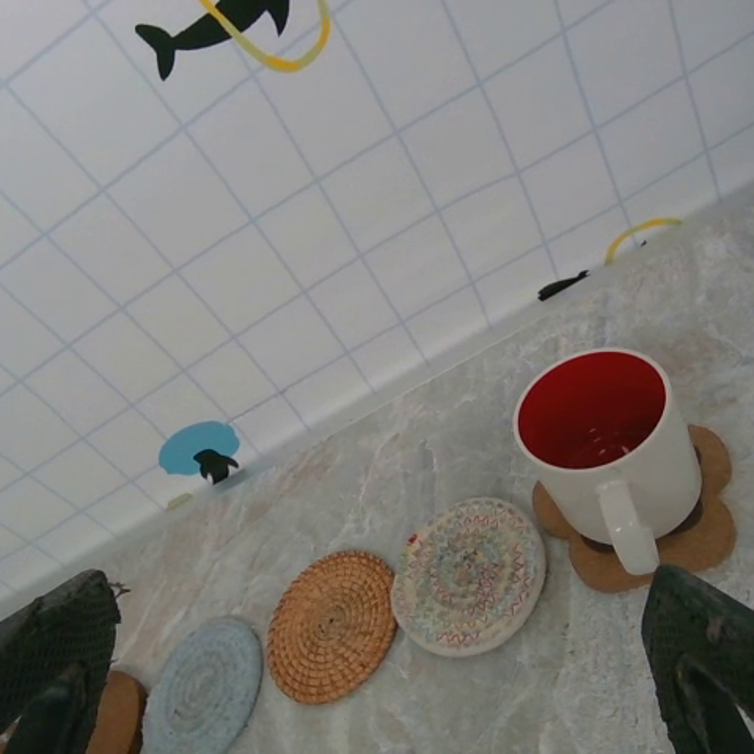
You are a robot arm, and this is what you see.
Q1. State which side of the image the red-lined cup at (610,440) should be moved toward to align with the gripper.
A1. left

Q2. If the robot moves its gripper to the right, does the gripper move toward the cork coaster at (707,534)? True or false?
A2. true

